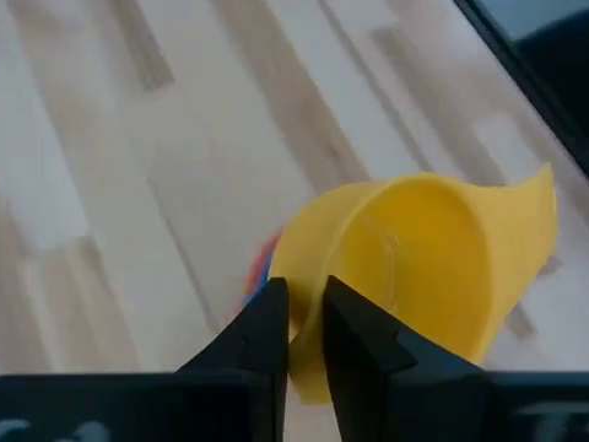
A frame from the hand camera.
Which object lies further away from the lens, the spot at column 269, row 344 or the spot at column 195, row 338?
That's the spot at column 195, row 338.
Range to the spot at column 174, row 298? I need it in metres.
Somewhere near 0.233 m.
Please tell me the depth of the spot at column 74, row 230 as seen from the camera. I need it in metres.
That's 0.240 m.
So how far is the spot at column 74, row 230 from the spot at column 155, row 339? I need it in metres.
It comes to 0.088 m.
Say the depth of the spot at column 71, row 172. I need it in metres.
It's 0.255 m away.
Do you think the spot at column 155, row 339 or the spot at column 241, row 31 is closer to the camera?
I'd say the spot at column 155, row 339.
